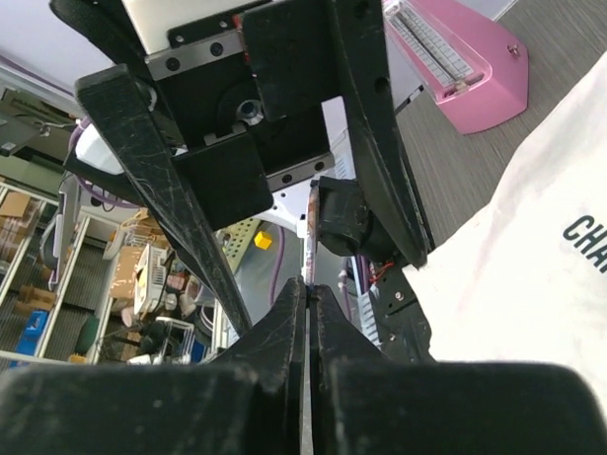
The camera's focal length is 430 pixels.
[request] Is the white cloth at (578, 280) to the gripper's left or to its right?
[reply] Right
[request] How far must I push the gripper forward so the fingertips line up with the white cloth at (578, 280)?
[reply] 0.135 metres
